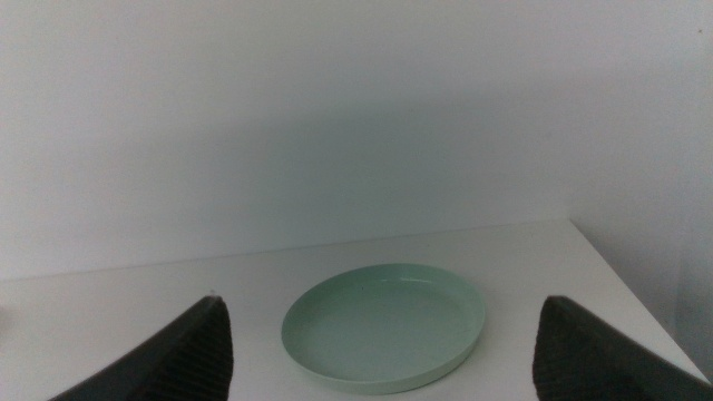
**What's the remaining forward stroke to the mint green bowl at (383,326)?**
303 millimeters

**Whether the mint green bowl is to the gripper's right. (yes/no)**
yes

